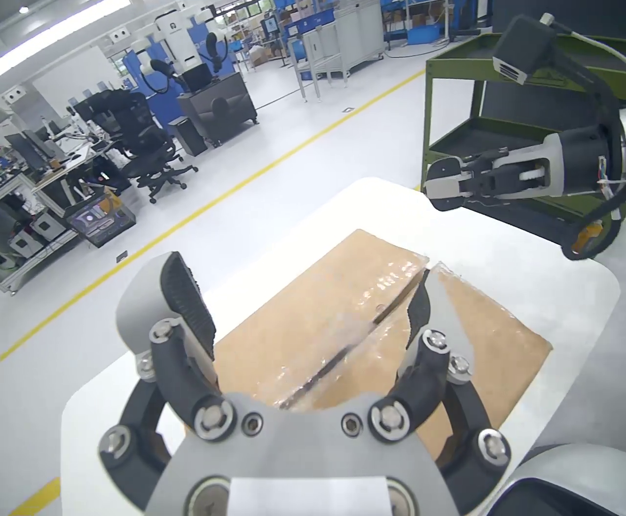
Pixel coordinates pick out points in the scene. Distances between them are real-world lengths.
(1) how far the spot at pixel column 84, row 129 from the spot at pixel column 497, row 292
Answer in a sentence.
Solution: As the crow flies, the spot at pixel column 84, row 129 to the spot at pixel column 497, row 292 is 5.999 m.
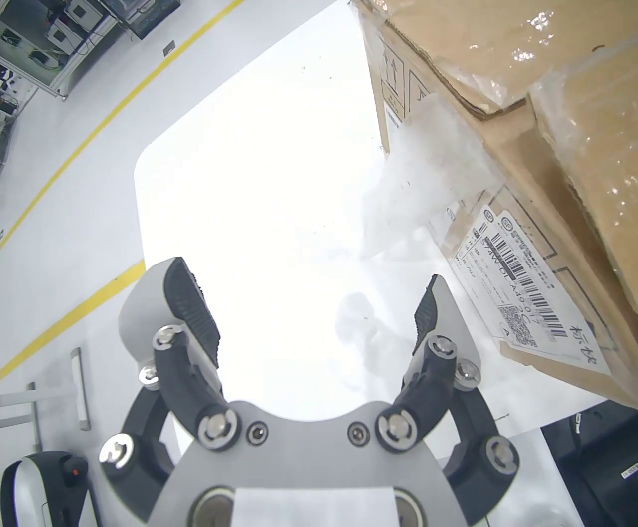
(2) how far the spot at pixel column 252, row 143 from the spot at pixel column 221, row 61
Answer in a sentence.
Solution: As the crow flies, the spot at pixel column 252, row 143 to the spot at pixel column 221, row 61 is 1.582 m.
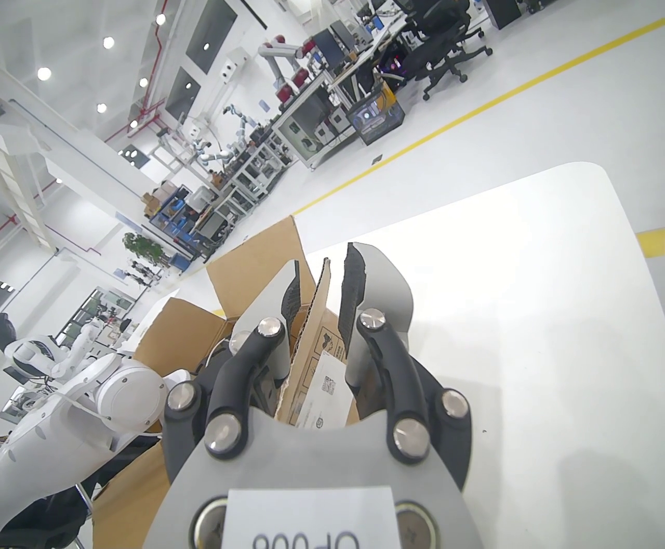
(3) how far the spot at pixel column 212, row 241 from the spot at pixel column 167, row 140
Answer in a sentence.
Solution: As the crow flies, the spot at pixel column 212, row 241 to the spot at pixel column 167, row 140 is 2.234 m.
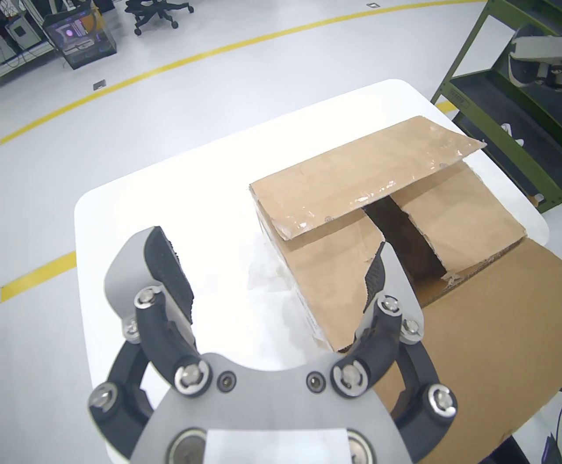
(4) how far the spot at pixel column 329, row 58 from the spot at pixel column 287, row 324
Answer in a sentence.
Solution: As the crow flies, the spot at pixel column 329, row 58 to the spot at pixel column 287, row 324 is 2.208 m.
